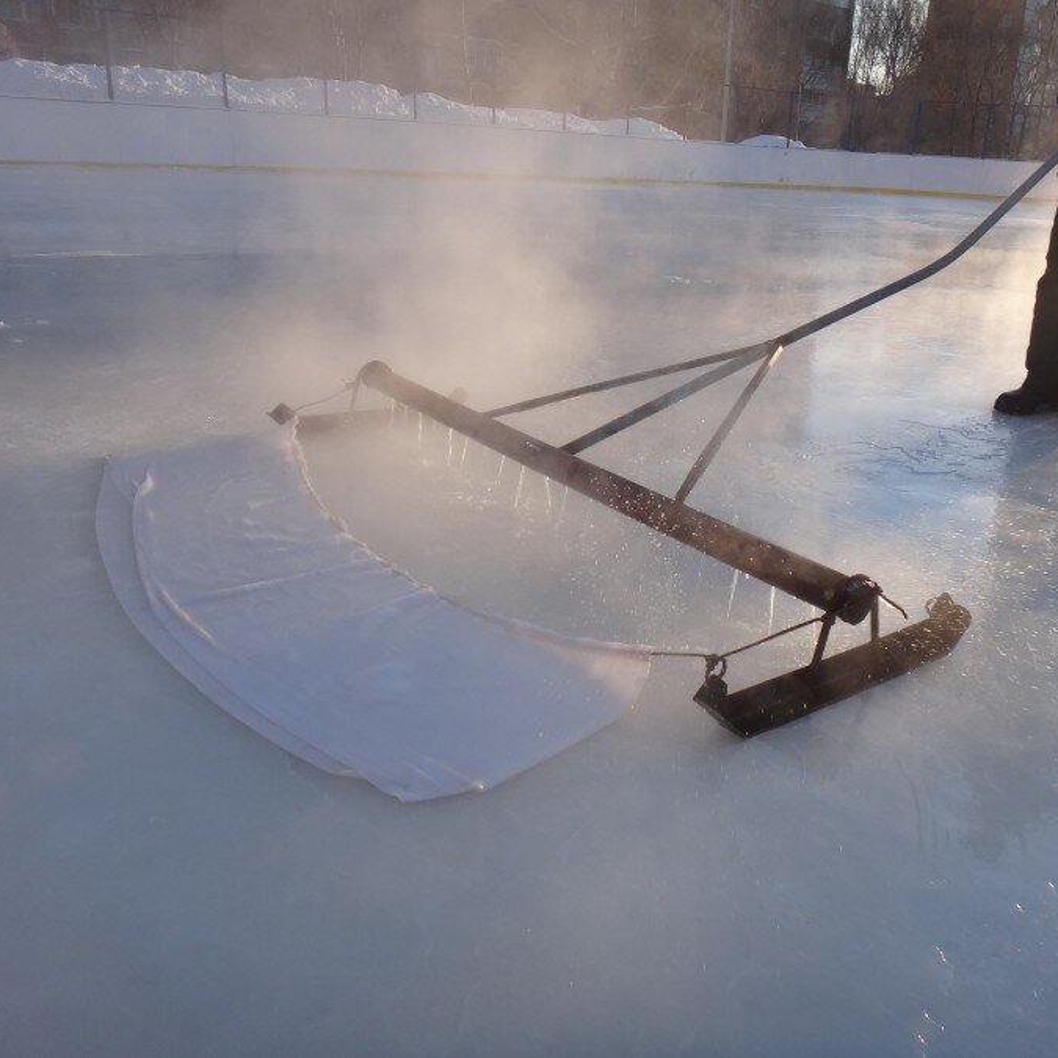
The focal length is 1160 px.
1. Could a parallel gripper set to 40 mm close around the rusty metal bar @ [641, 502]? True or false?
False
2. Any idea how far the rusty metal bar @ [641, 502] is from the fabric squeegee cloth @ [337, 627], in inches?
Estimated: 26.0 in.
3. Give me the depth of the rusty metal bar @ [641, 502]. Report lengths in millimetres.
I'd say 2406 mm.
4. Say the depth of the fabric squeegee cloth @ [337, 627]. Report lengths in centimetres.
I'd estimate 225.6 cm.
